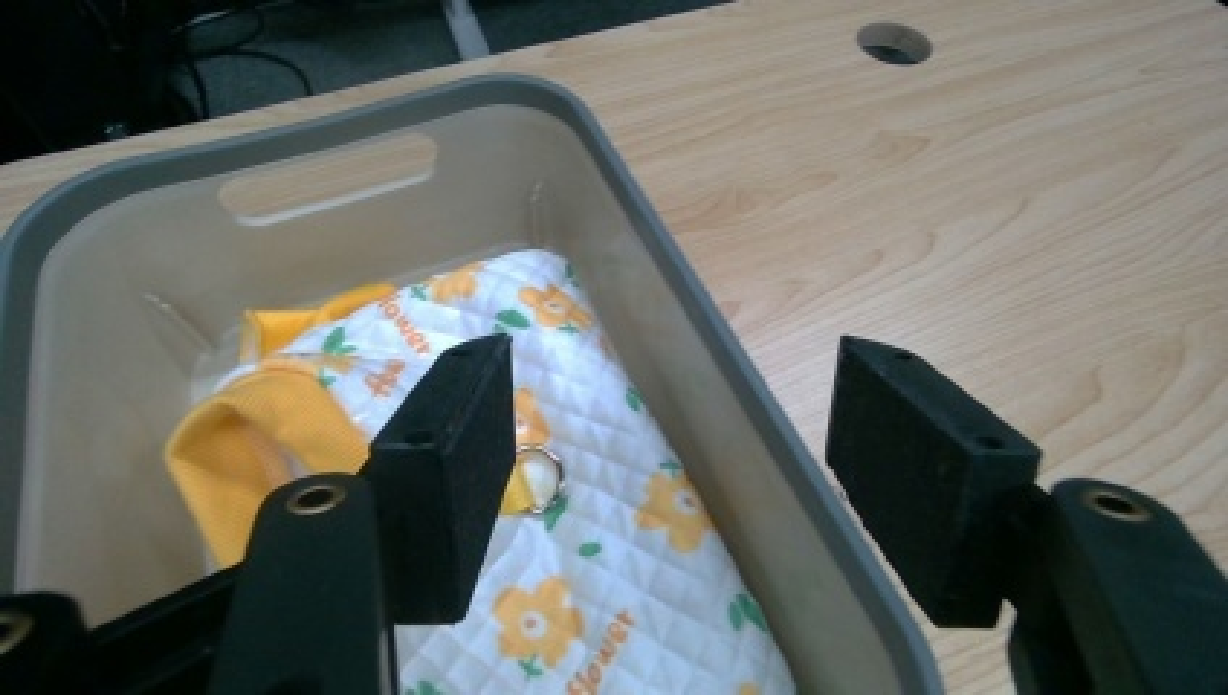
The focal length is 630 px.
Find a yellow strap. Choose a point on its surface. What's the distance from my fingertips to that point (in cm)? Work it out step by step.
Where the fingertips would meet: pixel (667, 389), depth ≈ 11.4 cm
Yellow strap: pixel (270, 415), depth ≈ 19.2 cm
Ahead = object depth − fingertip depth = 19.2 − 11.4 = 7.8 cm
Right of the fingertips ≈ -11.5 cm
Down from the fingertips ≈ 1.3 cm
Total distance = √(ahead² + right² + down²) = √(7.8² + (-11.5)² + 1.3²) = 14.0 cm
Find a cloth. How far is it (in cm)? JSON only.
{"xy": [615, 609], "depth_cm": 19.3}
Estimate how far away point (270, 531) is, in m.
0.062
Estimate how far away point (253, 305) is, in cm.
27.1
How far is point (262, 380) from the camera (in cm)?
19.6
